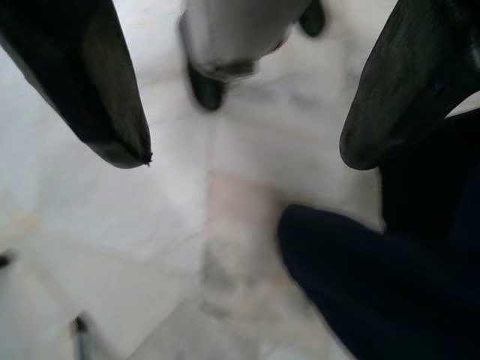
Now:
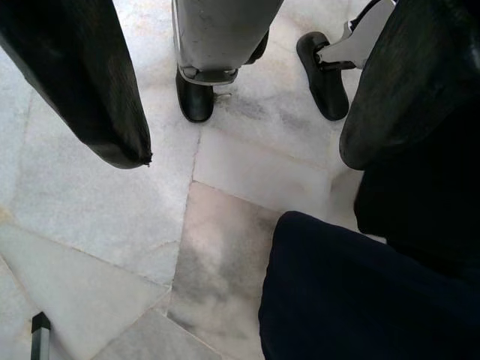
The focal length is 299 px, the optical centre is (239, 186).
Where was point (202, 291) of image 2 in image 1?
[230, 279]
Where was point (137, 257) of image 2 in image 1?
[164, 252]
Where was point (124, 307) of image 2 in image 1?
[157, 300]
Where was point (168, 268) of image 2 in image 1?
[195, 260]
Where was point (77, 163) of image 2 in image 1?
[96, 165]
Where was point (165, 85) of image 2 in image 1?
[174, 79]
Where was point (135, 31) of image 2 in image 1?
[138, 26]
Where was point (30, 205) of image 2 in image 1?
[56, 211]
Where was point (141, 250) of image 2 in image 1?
[167, 245]
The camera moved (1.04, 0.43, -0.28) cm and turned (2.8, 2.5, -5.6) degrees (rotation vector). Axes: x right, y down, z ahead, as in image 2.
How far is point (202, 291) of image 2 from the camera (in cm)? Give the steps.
In image 1: (230, 279)
Lens distortion: small
With the camera's turn undone = (230, 279) rotated by (-2.8, -2.5, 5.6) degrees = (207, 294)
Parallax in x = 207 - 202 = 5 px, too small to triangulate
Depth ≈ 60.1 cm
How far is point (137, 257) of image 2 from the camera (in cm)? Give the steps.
In image 1: (164, 252)
Lens distortion: small
With the camera's turn undone = (164, 252) rotated by (-2.8, -2.5, 5.6) degrees = (142, 260)
Parallax in x = 142 - 137 = 5 px, too small to triangulate
Depth ≈ 57.5 cm
